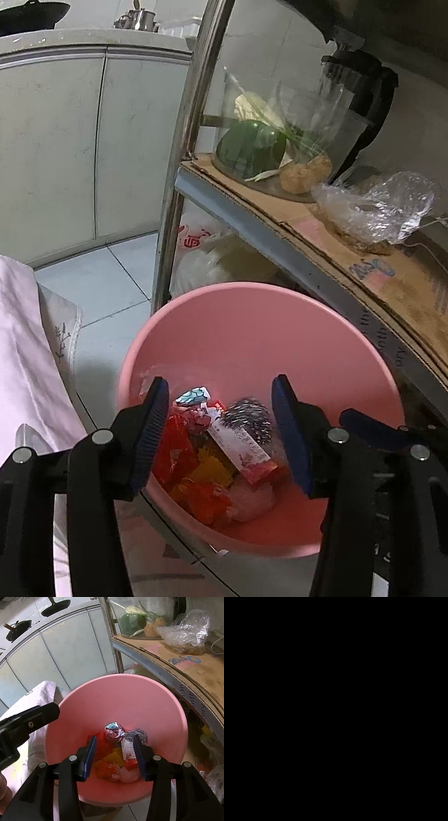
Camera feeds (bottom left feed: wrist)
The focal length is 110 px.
**Question:** How far off is the point at column 120, row 772 from the pink basin seen at column 123, row 693 in millimeters? No need to be exact. Digits only.
**Answer:** 203

**Question:** Answer this for the image: the crumpled printed wrapper seen at column 113, row 730 closer to the camera than the point at column 53, row 703? Answer yes or no.
**Answer:** No

**Question:** How far into the scene is the point at column 38, row 704, counting from the camera in millimeters? No need to be exact. Digits only.
**Answer:** 223

